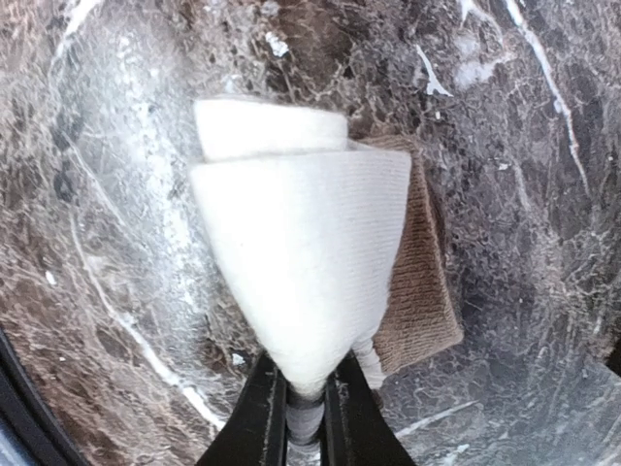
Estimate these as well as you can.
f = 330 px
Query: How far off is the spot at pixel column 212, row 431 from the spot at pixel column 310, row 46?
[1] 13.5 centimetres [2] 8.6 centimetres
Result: 1
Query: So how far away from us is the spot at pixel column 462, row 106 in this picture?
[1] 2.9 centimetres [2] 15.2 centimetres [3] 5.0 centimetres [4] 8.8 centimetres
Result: 4
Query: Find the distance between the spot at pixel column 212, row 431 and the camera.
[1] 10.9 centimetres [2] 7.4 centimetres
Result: 1
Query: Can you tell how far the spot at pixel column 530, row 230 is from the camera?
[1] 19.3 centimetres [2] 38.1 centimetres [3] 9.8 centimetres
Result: 3
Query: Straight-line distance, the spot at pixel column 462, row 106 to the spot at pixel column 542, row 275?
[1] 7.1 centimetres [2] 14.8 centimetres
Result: 1
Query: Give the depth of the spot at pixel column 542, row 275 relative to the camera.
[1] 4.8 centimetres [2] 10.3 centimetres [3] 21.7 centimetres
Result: 2
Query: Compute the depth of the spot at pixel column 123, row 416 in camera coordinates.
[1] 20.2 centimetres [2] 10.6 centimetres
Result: 2
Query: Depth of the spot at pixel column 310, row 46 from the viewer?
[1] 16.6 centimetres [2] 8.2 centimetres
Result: 2
